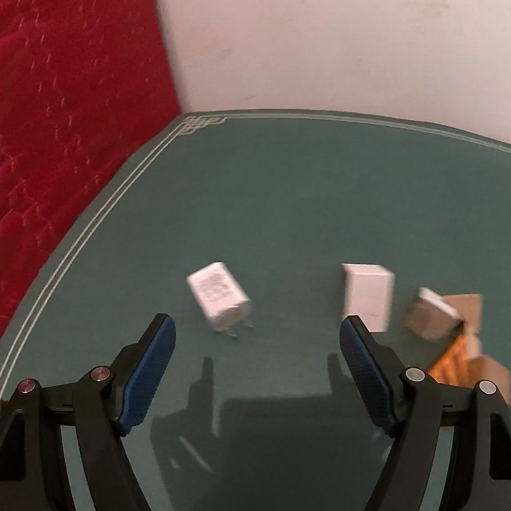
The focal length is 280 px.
quick check: the white box or the green table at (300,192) closer to cam? Reply in plain English.
Measured from the camera, the closer of the white box and the green table is the white box.
Not the length, the width: how wide is the white charger? Roughly is fine. Reply in plain English.
Edge to edge, the white charger spans 3 cm.
Quick question, how long is the white charger? Roughly is fine. Reply in plain English.
The maximum extent of the white charger is roughly 5 cm.
What distance is the white charger from the camera at? Roughly is fine. Reply in plain English.
The camera sees the white charger at a depth of 18 cm.
